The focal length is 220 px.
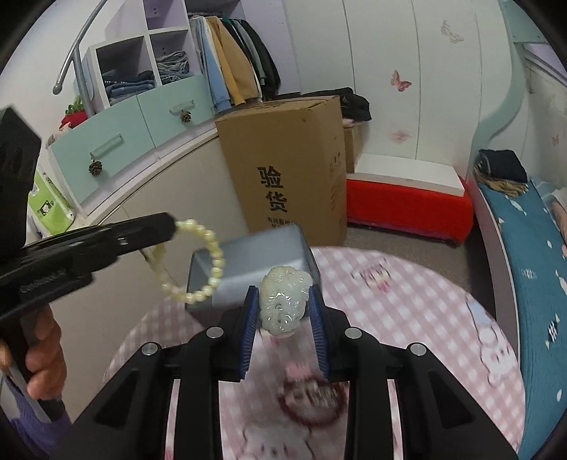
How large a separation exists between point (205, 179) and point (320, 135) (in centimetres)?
49.4

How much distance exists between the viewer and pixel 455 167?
103.9cm

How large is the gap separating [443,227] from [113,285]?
1538 mm

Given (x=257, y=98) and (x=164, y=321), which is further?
(x=257, y=98)

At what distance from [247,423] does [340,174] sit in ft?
3.076

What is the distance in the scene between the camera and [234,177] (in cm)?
96.0

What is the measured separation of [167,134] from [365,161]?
3.497 ft

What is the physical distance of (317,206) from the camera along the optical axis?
872 mm

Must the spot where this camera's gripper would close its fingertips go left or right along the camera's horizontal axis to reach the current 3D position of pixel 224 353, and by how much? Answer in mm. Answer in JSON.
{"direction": "left", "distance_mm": 23}

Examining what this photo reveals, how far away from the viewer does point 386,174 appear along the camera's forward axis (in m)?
1.046

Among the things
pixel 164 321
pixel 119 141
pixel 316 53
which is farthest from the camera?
pixel 316 53

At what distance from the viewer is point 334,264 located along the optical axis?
11.71 inches

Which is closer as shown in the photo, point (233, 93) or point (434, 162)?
point (233, 93)

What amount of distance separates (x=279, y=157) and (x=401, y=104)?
87.3cm

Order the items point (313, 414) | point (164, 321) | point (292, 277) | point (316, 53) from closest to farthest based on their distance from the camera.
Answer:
point (292, 277) < point (313, 414) < point (164, 321) < point (316, 53)

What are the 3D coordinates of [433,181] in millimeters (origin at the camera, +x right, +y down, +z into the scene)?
(788, -297, 942)

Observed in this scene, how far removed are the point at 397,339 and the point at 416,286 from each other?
7.8 cm

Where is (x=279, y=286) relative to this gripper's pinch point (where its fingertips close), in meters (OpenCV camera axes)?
(-0.004, -0.008, -0.003)

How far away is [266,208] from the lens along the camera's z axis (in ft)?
3.292

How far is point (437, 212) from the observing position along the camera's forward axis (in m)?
0.961

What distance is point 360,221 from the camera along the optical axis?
1255 millimetres

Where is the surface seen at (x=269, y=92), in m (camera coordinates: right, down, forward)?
(-0.089, -0.848, 1.084)

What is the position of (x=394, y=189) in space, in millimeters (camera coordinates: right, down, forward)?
(566, -247, 1016)

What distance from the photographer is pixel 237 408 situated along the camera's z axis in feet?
0.570

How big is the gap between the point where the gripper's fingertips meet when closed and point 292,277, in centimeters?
1.3

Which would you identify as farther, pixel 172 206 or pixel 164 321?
pixel 172 206

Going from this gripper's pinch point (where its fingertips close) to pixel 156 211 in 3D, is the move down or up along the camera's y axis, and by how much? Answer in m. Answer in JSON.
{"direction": "up", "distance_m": 0.129}
